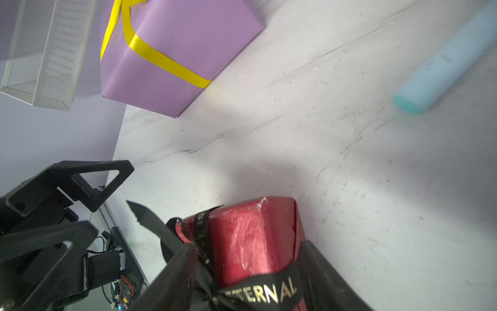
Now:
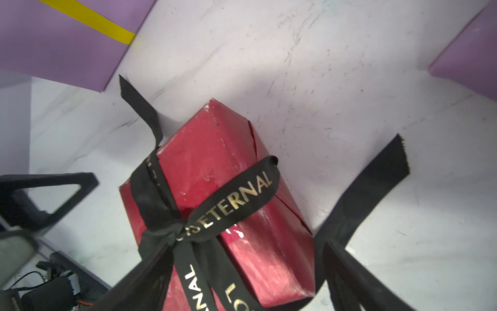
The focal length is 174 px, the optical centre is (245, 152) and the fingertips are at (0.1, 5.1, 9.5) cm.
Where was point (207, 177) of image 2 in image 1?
[244, 264]
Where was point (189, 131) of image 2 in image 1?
[240, 217]
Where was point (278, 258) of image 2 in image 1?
out of view
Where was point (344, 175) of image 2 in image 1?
[380, 297]
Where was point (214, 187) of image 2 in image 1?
[247, 276]
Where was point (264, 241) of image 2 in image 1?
out of view
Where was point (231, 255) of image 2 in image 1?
out of view
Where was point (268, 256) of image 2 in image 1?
out of view
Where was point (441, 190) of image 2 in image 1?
out of view
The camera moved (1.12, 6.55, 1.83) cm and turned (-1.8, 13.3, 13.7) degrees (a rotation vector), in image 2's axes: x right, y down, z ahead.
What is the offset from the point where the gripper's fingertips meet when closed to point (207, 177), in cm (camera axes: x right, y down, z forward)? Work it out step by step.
In image 1: (244, 264)
Lens distortion: small, but non-square pixels can throw off triangulation
Estimated depth ≈ 12.9 cm
Right of the camera = (x − centre x) × depth / focal length = (207 − 245) × 12.9 / 174 = -2.8 cm
Down from the camera = (y − centre y) × depth / focal length = (177 − 152) × 12.9 / 174 = 1.9 cm
Offset = (right, down, depth) − fingertips = (-2.8, 1.9, 12.9) − (0.1, 5.1, 9.5) = (-2.9, -3.2, 3.4) cm
Between the fingers? no
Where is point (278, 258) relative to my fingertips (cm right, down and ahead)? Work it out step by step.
In image 1: out of view, so can't triangulate
Estimated depth ≈ 10.8 cm
Right of the camera ≈ 2.1 cm
Down from the camera ≈ 6.2 cm
Offset = (right, down, depth) − fingertips = (2.1, 6.2, 10.8) − (0.1, 5.1, 9.5) = (2.0, 1.1, 1.3) cm
Between the fingers? maybe
